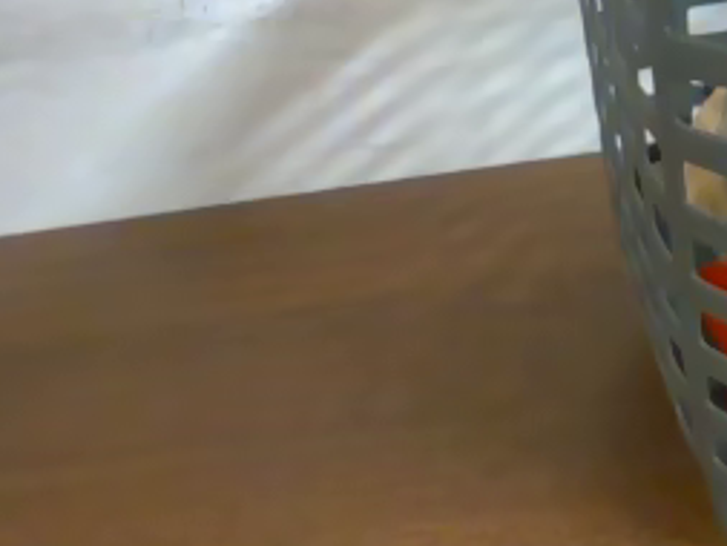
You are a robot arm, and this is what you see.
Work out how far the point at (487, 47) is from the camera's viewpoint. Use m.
Around 0.59 meters.
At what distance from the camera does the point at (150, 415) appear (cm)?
Around 44 centimeters.
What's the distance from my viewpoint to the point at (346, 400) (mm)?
Around 422 millimeters.
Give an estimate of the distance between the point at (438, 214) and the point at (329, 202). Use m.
Around 0.08 meters.
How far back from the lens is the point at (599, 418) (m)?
Around 0.38 meters.
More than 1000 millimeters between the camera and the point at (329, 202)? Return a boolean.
False
